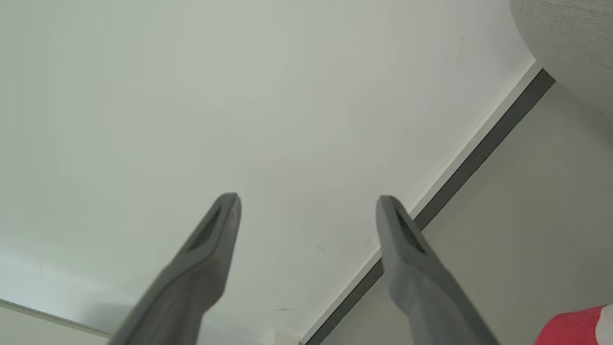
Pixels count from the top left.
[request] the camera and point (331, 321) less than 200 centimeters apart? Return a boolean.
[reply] True
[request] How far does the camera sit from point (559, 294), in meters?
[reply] Roughly 0.507 meters
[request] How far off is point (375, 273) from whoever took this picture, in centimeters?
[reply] Roughly 94.6 centimeters
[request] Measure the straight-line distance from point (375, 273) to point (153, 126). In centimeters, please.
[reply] Roughly 66.4 centimeters
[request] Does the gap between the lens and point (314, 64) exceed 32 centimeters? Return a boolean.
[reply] True
